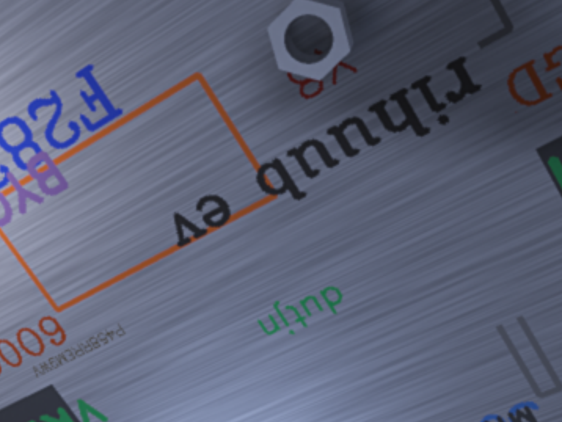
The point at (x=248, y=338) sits 23.2 centimetres from the camera.
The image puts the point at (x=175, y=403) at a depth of 24.4 centimetres.
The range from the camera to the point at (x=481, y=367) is 22.4 centimetres.
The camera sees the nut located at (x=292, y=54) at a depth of 19.5 centimetres.
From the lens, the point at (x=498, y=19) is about 19.2 centimetres away.
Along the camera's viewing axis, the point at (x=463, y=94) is 19.9 centimetres out.
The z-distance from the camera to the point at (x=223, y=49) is 20.4 centimetres.
